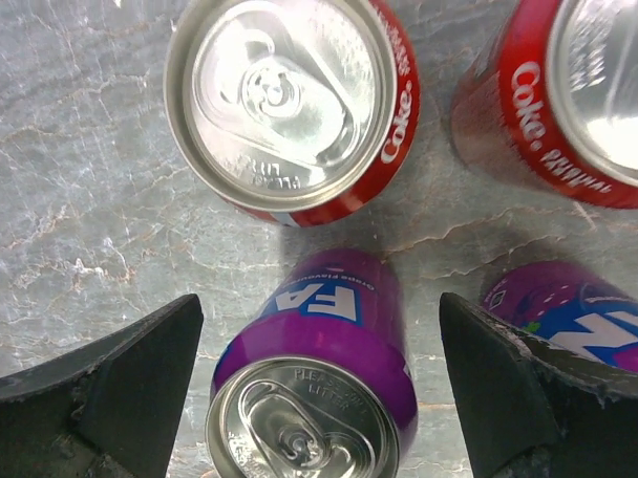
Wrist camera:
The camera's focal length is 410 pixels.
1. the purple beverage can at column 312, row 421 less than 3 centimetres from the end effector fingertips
no
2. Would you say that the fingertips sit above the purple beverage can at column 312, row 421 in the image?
yes
